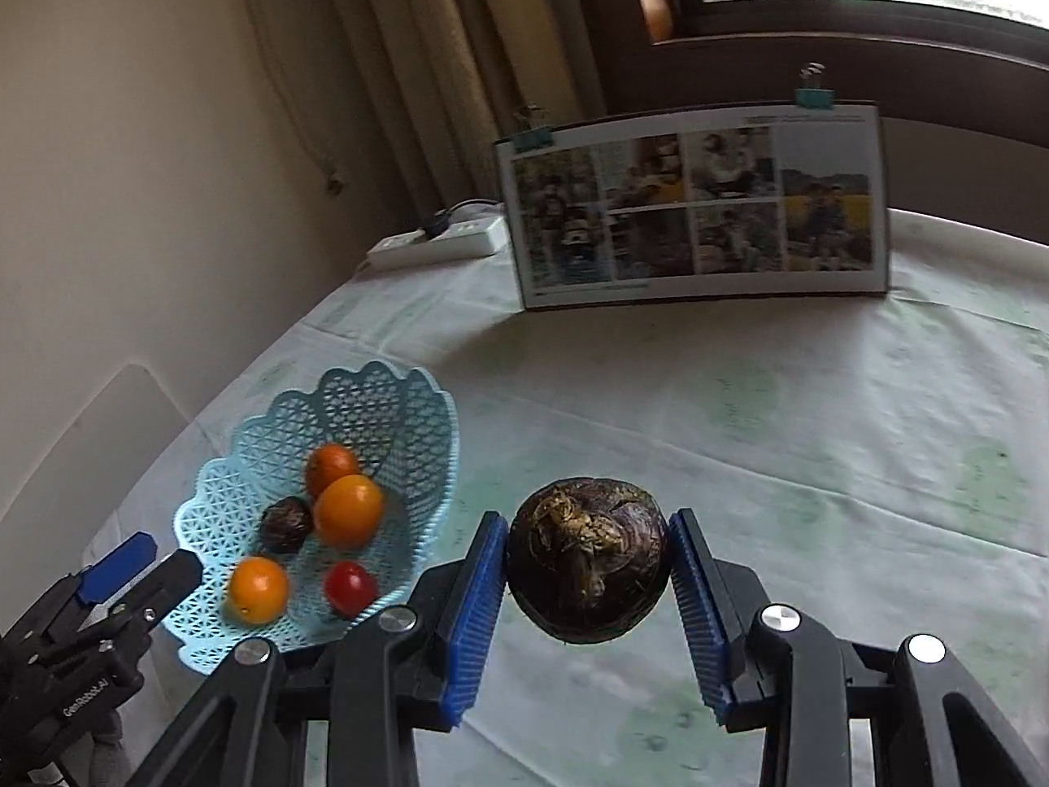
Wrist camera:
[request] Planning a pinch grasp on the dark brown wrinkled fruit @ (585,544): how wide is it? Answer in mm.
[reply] roughly 34 mm
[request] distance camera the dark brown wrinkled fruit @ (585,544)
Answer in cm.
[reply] roughly 10 cm
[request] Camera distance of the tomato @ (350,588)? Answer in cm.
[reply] roughly 22 cm
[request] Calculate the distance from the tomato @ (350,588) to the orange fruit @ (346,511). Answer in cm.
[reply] roughly 5 cm
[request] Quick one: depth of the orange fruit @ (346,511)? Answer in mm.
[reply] roughly 245 mm
